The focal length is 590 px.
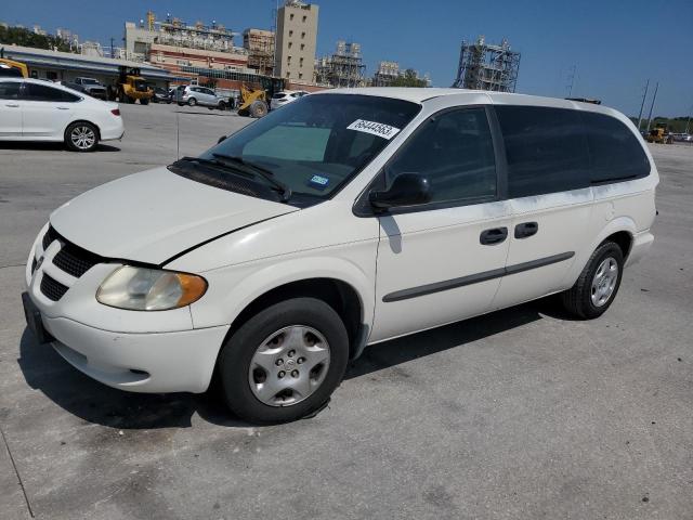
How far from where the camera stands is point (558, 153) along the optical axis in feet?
13.9

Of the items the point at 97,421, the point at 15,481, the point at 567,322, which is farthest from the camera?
the point at 567,322

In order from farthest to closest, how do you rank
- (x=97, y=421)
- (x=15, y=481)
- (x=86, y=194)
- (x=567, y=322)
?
1. (x=567, y=322)
2. (x=86, y=194)
3. (x=97, y=421)
4. (x=15, y=481)

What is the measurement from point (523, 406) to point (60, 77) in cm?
7888

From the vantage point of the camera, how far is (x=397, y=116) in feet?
11.4

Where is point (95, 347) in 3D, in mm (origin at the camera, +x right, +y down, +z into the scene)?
(-1115, 388, 2617)

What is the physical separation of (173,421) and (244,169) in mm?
1461

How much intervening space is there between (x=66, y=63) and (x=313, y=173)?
74.7m

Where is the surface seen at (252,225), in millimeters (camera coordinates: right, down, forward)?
(-449, -163, 2818)

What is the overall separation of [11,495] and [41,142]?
41.7 ft

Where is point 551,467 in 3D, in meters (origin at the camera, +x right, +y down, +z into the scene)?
(1.03, 1.04, 2.94)

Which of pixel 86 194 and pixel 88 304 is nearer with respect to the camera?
pixel 88 304

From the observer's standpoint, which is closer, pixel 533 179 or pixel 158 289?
pixel 158 289

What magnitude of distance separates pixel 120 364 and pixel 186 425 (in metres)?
0.60

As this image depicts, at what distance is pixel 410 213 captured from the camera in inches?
129

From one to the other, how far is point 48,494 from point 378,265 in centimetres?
186

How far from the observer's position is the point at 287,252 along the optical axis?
9.31 ft

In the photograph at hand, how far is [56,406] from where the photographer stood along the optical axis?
10.2 feet

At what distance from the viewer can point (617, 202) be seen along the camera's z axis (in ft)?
15.4

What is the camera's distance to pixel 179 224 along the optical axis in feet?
9.29

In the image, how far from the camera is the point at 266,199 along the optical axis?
305 centimetres

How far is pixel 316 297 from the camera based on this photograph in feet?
10.5

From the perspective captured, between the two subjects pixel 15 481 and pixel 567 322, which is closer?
pixel 15 481
